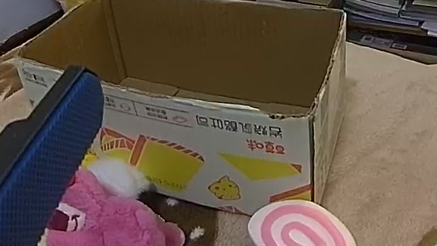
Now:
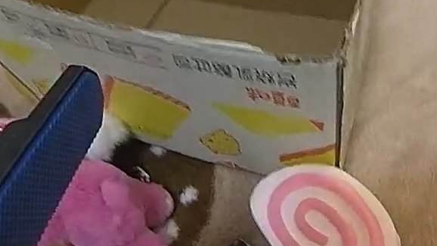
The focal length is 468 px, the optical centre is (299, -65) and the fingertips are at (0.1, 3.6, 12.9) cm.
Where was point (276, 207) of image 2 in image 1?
[267, 229]
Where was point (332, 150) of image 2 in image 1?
[308, 190]
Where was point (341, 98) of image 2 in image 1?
[313, 146]
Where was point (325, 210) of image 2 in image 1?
[304, 229]
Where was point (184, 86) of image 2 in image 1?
[201, 141]
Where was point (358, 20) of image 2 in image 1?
[326, 96]
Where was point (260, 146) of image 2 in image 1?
[255, 189]
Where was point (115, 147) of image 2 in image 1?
[140, 193]
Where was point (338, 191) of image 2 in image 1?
[313, 216]
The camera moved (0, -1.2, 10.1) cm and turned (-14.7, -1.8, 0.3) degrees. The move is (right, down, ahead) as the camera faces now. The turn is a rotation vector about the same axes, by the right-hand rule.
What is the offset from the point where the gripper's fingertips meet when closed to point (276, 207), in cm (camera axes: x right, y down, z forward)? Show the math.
Same point in image 1: (267, 229)
Lens distortion: too large to triangulate
Depth ≈ 19.3 cm
Right of the camera ≈ -1.1 cm
Down from the camera ≈ 12.8 cm
From the fingertips = (right, down, depth) - fingertips = (-1.1, 12.8, 19.3) - (0.1, 3.6, 12.9) = (-1.2, 9.2, 6.4) cm
If I closed now, would that point be between the fingertips? no
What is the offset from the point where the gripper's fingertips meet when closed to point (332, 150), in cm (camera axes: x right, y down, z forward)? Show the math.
Same point in image 1: (308, 190)
Lens distortion: too large to triangulate
Depth ≈ 21.4 cm
Right of the camera ≈ 1.6 cm
Down from the camera ≈ 10.6 cm
From the fingertips = (right, down, depth) - fingertips = (1.6, 10.6, 21.4) - (0.1, 3.6, 12.9) = (1.5, 7.0, 8.5) cm
If I closed now, would that point be between the fingertips? no
